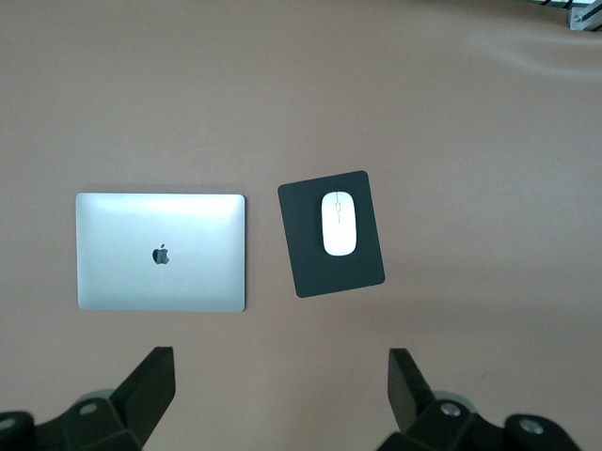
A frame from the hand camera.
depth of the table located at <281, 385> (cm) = 67.1
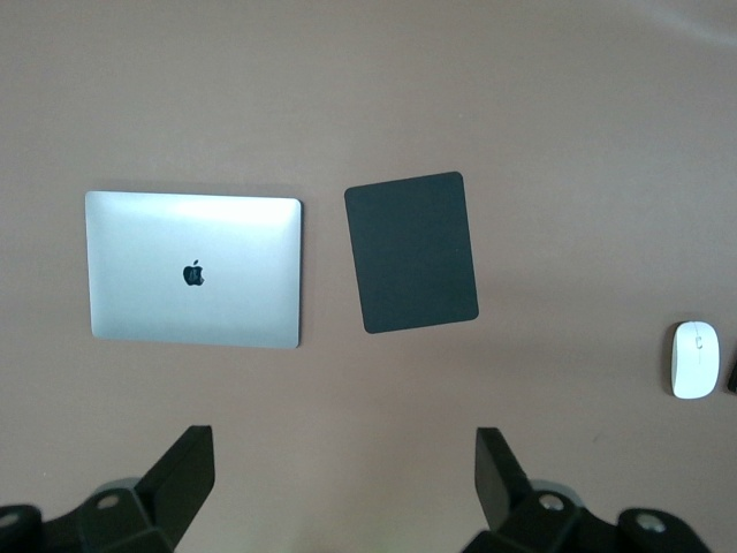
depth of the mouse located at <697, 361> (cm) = 60.9
